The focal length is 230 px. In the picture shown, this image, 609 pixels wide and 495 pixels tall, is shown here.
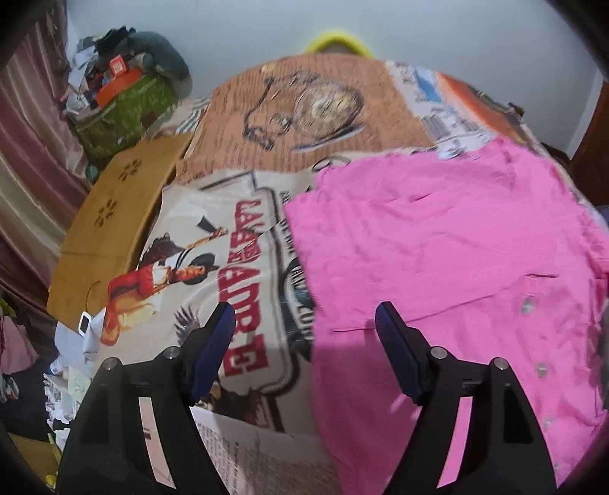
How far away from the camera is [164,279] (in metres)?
0.205

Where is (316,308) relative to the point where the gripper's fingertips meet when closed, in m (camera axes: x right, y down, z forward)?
(0.008, 0.008, 0.028)

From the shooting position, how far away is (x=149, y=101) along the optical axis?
2.825ft

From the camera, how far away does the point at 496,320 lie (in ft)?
0.386

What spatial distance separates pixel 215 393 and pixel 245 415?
29mm

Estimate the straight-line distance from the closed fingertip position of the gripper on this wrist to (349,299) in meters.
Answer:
0.038

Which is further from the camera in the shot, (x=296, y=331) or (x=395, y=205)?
(x=395, y=205)

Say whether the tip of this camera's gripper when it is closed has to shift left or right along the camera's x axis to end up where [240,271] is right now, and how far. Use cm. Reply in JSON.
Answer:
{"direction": "left", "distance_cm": 5.6}

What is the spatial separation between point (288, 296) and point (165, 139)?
55.9cm

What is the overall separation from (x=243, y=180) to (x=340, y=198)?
166 mm

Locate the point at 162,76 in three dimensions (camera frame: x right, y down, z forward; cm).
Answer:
(-82.6, -98.6, 89.3)

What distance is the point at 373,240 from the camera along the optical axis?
18.0cm

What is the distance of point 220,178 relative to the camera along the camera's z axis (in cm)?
32.0

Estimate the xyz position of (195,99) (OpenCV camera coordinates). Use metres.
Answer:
(-0.391, -0.526, 0.646)

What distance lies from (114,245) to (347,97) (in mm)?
497

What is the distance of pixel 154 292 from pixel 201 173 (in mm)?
203

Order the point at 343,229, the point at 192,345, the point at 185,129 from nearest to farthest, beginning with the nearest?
the point at 192,345 → the point at 343,229 → the point at 185,129

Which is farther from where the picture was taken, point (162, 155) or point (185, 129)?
point (185, 129)

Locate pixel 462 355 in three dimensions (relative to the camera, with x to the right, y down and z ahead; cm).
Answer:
(10.2, 7.0, 11.4)

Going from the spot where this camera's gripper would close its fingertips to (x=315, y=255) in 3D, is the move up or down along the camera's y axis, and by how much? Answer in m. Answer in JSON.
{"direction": "up", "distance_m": 0.028}

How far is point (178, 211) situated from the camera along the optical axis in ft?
0.926

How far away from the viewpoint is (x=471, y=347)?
115mm

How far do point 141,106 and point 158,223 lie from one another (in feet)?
3.539

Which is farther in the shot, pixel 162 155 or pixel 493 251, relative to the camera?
pixel 162 155

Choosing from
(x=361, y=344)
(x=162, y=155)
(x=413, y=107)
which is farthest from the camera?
(x=162, y=155)

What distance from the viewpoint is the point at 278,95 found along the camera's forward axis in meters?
0.381

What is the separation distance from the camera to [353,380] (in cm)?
12.3
